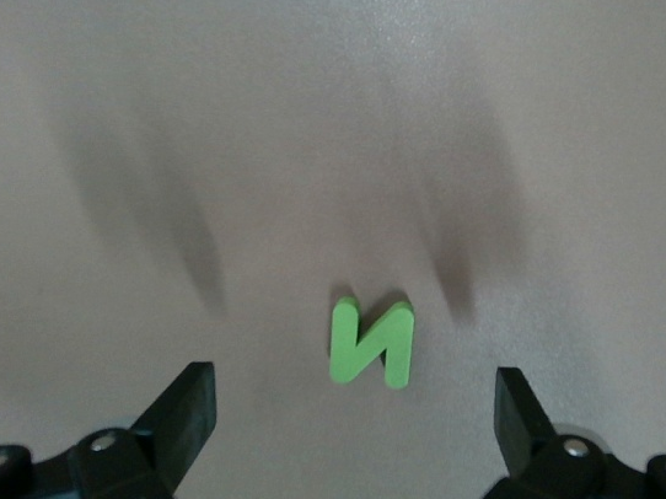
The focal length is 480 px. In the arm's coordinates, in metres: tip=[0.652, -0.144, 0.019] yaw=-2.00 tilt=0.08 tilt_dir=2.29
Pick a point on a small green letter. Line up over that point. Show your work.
Small green letter: at (388, 338)
Where the gripper would land: (359, 371)
Offset right in the image ~ 0.012 m
Offset up in the image ~ 0.013 m
Image right, in the arm's axes = (cos(yaw), sin(yaw)) = (cos(-2.00), sin(-2.00)) = (-0.416, -0.909)
Image up, in the arm's axes = (-sin(yaw), cos(yaw)) = (0.909, -0.416)
Move = offset right * image right + offset up * image up = 0.012 * (-0.416, -0.909) + 0.013 * (0.909, -0.416) = (0.007, -0.016) m
Target = tip + move = (0.652, -0.144) + (0.007, -0.016) = (0.659, -0.160) m
Length of the move = sqrt(0.007**2 + (-0.016)**2) = 0.017 m
Already lined up (within 0.02 m)? 0.017 < 0.02, so yes
